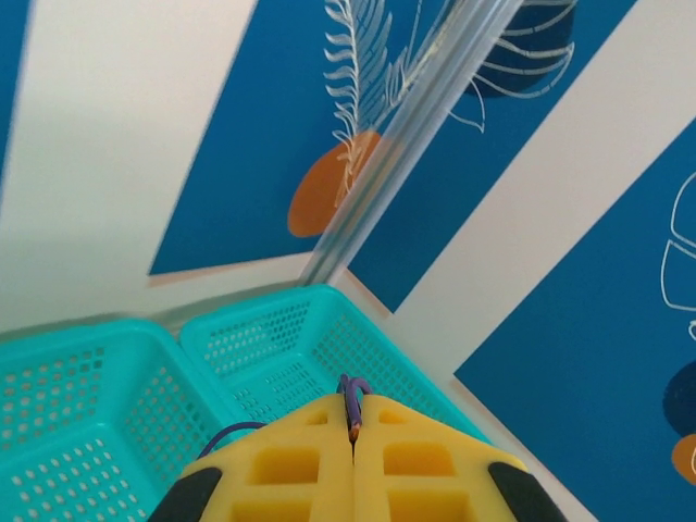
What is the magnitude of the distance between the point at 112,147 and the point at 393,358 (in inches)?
15.70

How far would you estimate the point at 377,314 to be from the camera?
60.5 centimetres

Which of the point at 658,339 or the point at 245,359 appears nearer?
the point at 658,339

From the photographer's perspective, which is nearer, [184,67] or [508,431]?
[184,67]

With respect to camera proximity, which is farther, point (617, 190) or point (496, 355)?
point (496, 355)

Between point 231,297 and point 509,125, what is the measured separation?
0.388m

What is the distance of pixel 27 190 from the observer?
0.272m

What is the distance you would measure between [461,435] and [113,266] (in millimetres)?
369

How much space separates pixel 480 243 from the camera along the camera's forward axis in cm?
51.5

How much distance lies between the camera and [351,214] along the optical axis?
1.909 feet

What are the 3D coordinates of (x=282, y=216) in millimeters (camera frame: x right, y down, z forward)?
(-77, -50, 495)

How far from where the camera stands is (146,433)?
384 millimetres

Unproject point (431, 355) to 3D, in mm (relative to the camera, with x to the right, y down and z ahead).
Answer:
(109, 125, 564)

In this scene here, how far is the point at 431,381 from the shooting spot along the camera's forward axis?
0.543m

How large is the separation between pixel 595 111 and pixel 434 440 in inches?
18.56

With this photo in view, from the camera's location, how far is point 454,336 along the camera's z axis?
1.786 feet

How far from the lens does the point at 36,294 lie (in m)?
0.330
